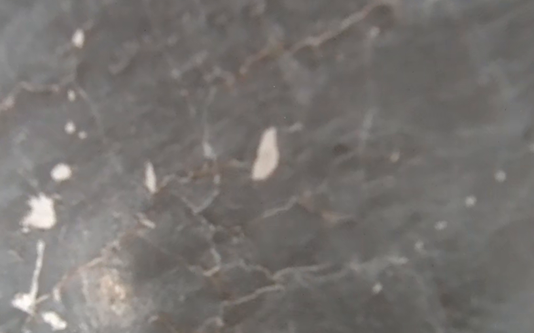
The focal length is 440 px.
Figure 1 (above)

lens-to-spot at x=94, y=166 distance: 7 centimetres
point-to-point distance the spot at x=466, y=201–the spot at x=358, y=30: 3 centimetres
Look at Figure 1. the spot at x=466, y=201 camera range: 7 centimetres
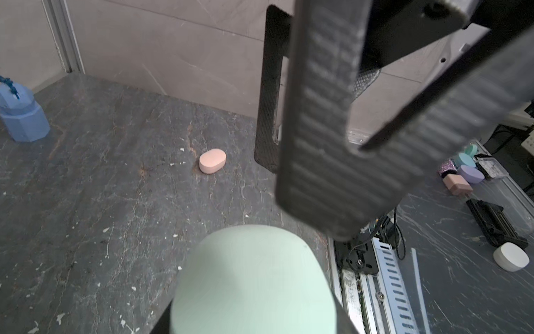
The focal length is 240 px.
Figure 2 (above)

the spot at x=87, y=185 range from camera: 41 centimetres
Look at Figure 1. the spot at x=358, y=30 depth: 6 centimetres
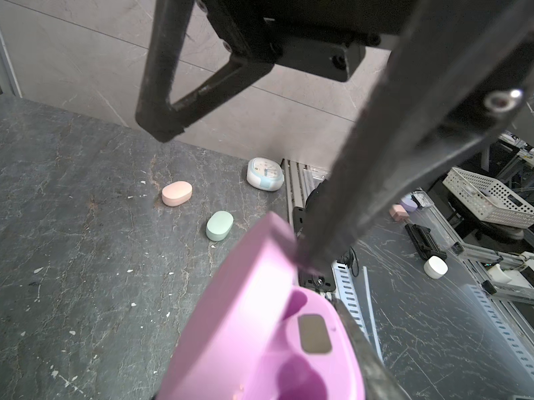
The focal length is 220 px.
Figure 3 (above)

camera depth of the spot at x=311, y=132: 66 centimetres
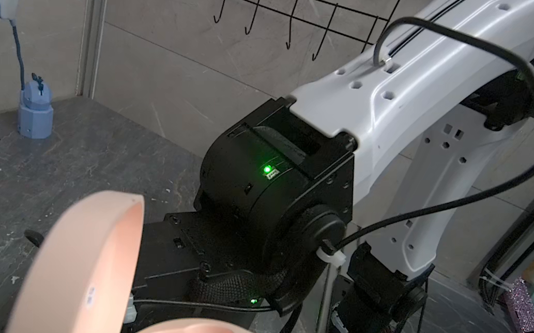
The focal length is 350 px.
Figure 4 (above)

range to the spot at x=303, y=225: 18 centimetres
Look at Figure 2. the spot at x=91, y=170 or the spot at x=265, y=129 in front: the spot at x=265, y=129
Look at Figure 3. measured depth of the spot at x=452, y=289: 51 centimetres
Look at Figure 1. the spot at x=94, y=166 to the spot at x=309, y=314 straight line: 4 centimetres
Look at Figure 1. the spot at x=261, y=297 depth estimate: 7 centimetres
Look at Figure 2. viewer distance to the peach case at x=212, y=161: 48 centimetres
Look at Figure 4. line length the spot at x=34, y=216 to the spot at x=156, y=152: 33 centimetres
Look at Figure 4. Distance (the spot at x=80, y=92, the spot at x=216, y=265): 89 centimetres
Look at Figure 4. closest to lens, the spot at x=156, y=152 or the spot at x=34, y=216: the spot at x=34, y=216
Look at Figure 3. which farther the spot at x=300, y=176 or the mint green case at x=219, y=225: the spot at x=300, y=176
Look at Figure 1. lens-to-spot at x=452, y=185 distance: 7 centimetres
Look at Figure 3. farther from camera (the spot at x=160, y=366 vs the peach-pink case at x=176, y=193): the peach-pink case at x=176, y=193
